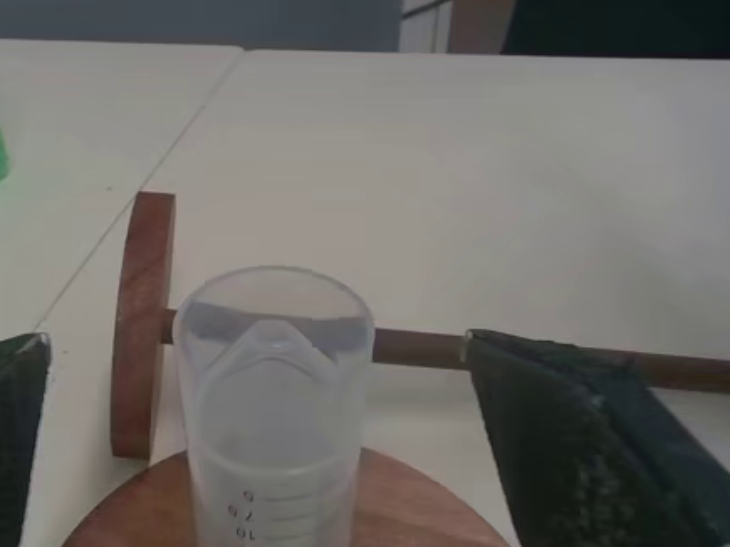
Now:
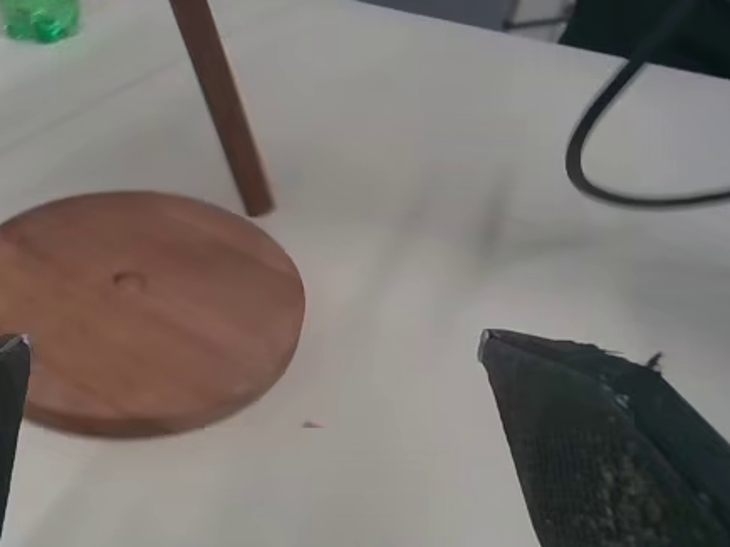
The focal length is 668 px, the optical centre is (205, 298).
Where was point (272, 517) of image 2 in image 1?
out of view
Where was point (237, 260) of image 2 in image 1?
[399, 538]
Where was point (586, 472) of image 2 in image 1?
on the gripper
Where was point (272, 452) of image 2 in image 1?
out of view
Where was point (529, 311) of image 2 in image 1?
out of view
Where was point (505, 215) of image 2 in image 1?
[646, 323]
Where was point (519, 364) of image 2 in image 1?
on the gripper
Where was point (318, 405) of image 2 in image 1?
out of view
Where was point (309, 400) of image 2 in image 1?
out of view
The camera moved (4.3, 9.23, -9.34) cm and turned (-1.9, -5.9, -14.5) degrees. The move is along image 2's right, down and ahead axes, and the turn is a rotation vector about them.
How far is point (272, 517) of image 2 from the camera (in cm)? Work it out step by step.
Same point in image 1: out of view, so can't triangulate
Depth by eye ≈ 19.7 cm
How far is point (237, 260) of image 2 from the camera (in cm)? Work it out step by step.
Same point in image 1: (399, 538)
Lens distortion: small
With the camera's turn undone = (399, 538) rotated by (1.9, 5.9, 14.5) degrees = (407, 571)
Disparity in y = 571 - 260 = 311 px
Pixels from centre = 571 - 298 = 273 px
Depth = (focal length × move down - pixels from centre × move ahead) / disparity = (668 × 9.23 - 273 × (-9.34)) / 311 = (6165.64 - (-2549.82)) / 311 = 8715.46 / 311 = 28.0 cm
